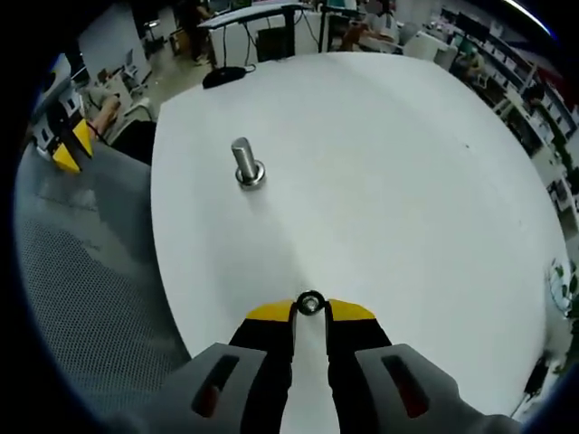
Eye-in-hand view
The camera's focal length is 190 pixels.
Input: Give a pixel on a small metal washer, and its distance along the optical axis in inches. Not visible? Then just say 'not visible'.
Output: (310, 302), 5 inches
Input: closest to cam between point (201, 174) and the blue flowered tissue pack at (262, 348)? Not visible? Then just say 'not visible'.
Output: not visible
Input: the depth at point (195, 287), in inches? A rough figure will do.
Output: about 7 inches
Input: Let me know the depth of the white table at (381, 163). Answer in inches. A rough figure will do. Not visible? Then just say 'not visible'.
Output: about 10 inches
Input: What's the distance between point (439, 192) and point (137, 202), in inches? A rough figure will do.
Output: about 19 inches
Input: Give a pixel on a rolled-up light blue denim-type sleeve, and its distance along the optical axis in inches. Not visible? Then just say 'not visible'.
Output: not visible
